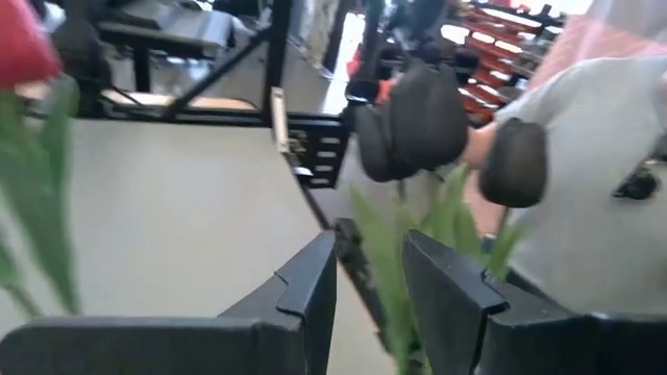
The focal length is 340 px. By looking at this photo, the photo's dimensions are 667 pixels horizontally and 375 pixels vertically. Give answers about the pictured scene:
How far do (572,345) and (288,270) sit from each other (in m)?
0.053

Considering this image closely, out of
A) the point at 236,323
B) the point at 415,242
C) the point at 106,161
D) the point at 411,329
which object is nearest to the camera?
the point at 236,323

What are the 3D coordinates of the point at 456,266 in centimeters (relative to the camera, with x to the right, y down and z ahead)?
(2.7, 1.7, 7.7)

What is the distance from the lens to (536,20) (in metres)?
3.260

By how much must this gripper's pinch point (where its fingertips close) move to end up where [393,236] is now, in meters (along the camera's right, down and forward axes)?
(0.021, 0.006, 0.075)

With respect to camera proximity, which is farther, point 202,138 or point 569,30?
point 569,30

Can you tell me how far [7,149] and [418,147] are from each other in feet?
0.590

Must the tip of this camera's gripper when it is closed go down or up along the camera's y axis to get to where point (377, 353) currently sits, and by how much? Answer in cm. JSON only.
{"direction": "down", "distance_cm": 17.4}

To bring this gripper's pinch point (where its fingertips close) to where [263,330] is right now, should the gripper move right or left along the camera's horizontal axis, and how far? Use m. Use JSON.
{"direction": "left", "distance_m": 0.018}

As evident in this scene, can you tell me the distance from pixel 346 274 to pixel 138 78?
149.4 centimetres

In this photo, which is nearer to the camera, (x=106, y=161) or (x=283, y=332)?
(x=283, y=332)

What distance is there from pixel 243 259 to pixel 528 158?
1.285ft

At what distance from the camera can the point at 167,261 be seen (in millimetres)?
435

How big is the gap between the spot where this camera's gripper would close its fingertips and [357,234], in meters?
0.391

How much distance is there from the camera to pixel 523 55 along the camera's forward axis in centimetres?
339.1

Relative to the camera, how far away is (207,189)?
57.4 centimetres

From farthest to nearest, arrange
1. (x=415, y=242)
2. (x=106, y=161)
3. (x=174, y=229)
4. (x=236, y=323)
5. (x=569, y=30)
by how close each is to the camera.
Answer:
(x=569, y=30) > (x=106, y=161) > (x=174, y=229) > (x=415, y=242) > (x=236, y=323)

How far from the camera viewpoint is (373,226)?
184 mm

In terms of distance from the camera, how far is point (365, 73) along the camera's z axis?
81.6 cm

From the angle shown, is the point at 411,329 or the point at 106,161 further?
the point at 106,161

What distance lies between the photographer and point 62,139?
15.9 cm

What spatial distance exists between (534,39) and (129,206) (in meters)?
3.904

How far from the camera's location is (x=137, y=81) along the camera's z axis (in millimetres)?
1513

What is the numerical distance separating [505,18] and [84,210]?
4184 mm

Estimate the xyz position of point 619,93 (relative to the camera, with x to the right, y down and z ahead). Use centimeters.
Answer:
(49.4, -17.0, 58.1)

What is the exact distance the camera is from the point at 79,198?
487mm

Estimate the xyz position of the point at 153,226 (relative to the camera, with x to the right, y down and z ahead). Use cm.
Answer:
(-26.0, 5.1, 47.9)
